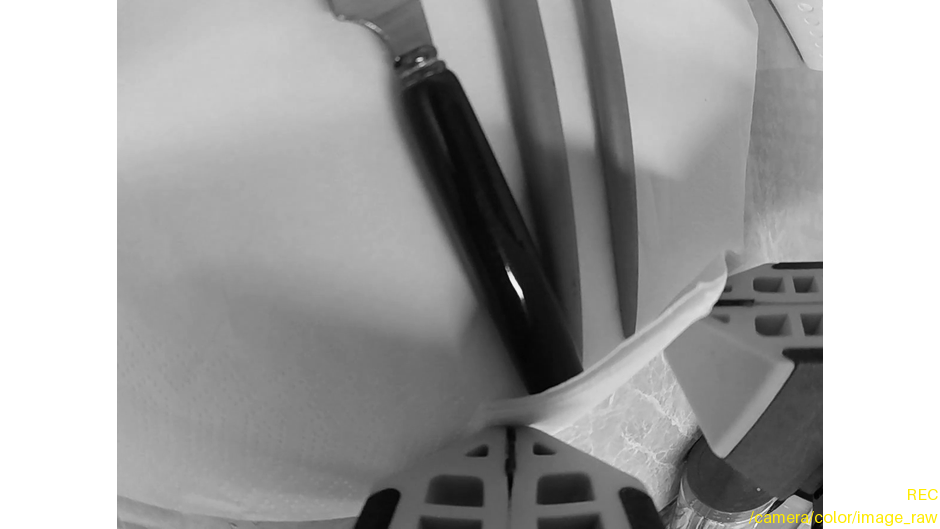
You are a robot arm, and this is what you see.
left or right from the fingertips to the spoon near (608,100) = right
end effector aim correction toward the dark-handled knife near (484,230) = right 0 in and up 2 in
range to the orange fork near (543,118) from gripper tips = 3 in
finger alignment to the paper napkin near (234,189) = left 1 in and up 3 in
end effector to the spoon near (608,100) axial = 1 in
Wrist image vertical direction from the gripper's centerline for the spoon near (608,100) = up
